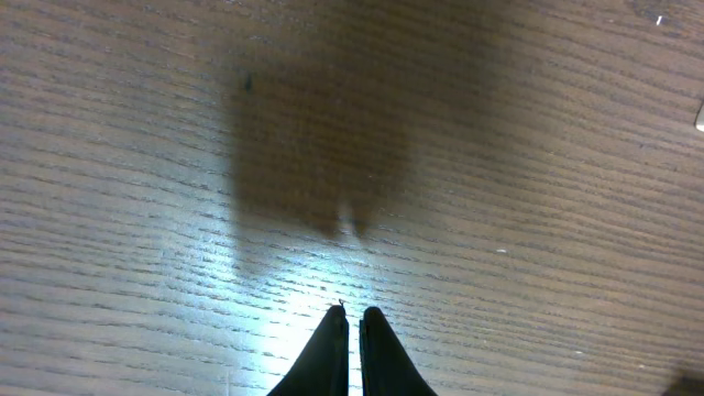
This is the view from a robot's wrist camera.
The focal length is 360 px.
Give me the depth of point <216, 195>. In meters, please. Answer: 0.110 m
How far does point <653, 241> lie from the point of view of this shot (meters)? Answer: 0.132 m
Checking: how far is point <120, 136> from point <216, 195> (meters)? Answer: 0.031 m
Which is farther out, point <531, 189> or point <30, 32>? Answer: Point <531, 189>
